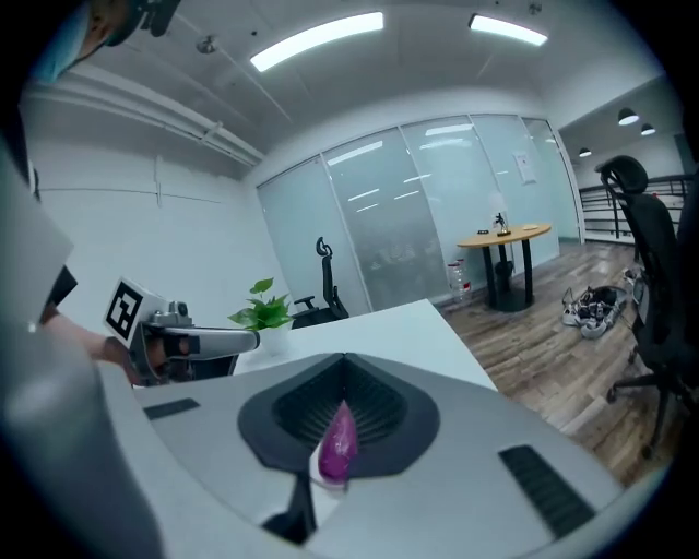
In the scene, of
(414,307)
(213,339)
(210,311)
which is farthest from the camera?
(210,311)

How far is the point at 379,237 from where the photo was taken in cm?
206.4

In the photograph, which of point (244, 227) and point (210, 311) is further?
point (244, 227)

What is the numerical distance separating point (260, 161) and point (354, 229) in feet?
6.158

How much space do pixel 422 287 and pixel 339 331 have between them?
185.1 centimetres

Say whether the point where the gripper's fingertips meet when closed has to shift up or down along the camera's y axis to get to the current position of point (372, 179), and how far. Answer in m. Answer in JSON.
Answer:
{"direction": "up", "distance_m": 1.286}

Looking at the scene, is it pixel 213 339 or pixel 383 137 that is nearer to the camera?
pixel 213 339

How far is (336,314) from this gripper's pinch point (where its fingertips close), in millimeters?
1504

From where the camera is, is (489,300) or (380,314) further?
(489,300)

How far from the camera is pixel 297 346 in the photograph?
47.8 centimetres

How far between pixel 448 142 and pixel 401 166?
778 millimetres

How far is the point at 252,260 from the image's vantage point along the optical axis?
2.084m

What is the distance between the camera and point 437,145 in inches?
66.60

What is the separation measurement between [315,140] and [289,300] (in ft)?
7.802

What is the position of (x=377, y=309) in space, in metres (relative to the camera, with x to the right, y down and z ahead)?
(0.390, 0.471, 2.229)

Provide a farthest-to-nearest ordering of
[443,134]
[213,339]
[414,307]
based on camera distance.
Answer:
[443,134] > [414,307] > [213,339]

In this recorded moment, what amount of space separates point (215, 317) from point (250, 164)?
7.194 feet

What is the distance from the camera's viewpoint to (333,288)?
1659 mm

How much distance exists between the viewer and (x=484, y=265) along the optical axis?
1.847 m

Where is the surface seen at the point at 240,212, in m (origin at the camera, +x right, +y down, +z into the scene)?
(-1.581, -0.922, 2.082)

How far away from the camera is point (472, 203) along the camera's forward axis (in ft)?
5.742

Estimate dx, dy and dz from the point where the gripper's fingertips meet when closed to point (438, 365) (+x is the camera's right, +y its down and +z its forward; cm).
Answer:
(16.3, 10.4, 14.0)

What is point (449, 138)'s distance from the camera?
1.633 m

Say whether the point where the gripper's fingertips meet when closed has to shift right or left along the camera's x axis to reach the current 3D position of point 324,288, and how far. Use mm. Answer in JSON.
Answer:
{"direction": "left", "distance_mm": 220}

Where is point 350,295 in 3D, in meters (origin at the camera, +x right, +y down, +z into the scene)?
(0.014, 0.276, 2.267)

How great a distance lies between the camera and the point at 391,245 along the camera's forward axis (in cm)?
205.2

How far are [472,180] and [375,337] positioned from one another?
2.448 metres
